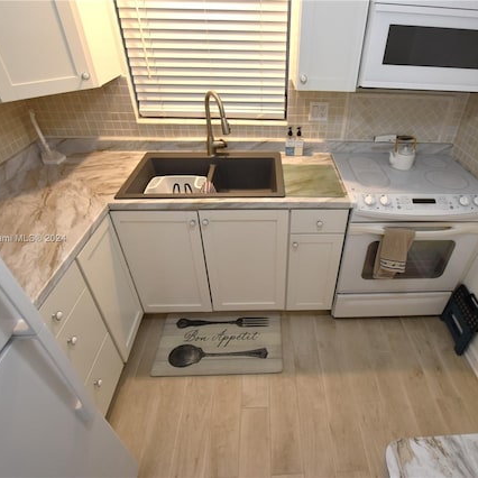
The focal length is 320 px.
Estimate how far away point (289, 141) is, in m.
1.910
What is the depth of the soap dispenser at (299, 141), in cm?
191.3
